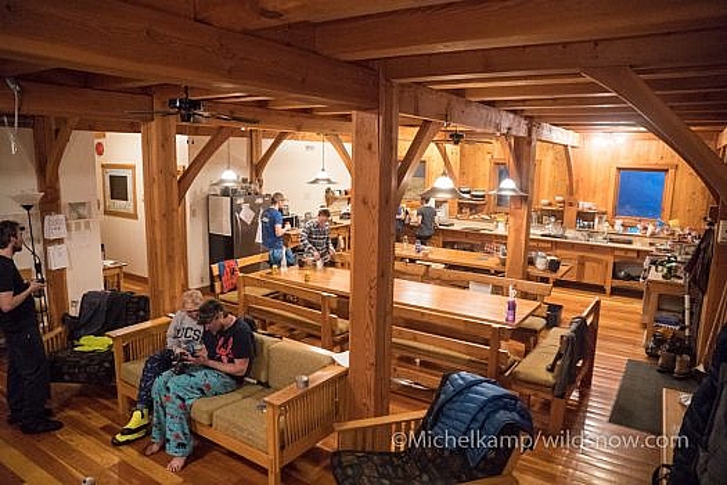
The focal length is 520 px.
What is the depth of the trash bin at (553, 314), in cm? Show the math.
Edge pixels: (552, 303), (552, 327)
Real size ~ 28.9 cm
Size in the image = 327 - 303 = 24 px
Distance from the camera = focal length * real size / size in the image = 520 * 28.9 / 24 = 626.2 cm
